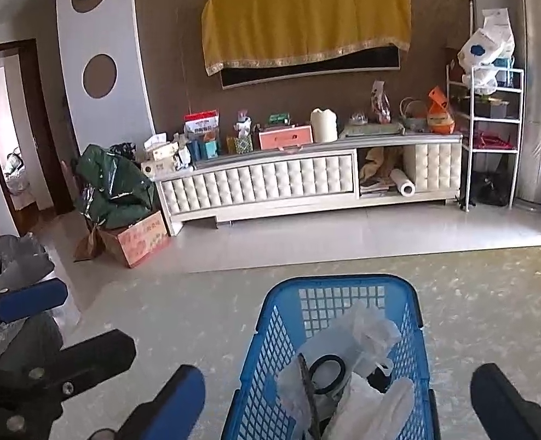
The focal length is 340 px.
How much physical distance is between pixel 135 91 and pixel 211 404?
199.9 cm

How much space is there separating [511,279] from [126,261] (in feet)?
5.532

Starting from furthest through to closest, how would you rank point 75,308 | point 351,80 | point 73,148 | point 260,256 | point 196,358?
point 73,148
point 351,80
point 260,256
point 75,308
point 196,358

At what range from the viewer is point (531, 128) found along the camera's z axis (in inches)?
53.63

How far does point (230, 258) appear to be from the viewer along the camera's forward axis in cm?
157.4

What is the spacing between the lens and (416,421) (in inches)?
8.89

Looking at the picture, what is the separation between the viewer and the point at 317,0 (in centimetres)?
152.2

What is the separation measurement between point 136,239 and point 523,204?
2.160 meters

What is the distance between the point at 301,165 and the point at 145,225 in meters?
0.873

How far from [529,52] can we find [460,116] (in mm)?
570

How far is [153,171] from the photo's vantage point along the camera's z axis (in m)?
1.707

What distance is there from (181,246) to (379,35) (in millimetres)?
1554

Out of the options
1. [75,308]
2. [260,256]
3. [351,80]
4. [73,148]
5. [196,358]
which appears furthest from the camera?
[73,148]

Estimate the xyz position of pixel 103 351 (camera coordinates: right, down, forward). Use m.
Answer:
(-0.064, 0.044, 0.106)

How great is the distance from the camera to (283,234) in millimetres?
1676

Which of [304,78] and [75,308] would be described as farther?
[304,78]

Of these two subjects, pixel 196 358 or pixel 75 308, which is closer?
pixel 196 358

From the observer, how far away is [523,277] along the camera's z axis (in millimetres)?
478

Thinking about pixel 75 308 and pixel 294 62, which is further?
pixel 294 62

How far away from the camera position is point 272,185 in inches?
68.76

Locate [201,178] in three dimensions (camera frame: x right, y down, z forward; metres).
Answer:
(-0.372, -0.226, 1.757)

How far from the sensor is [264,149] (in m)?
1.658

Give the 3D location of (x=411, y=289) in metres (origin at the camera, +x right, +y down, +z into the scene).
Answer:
(0.157, 0.077, 0.345)
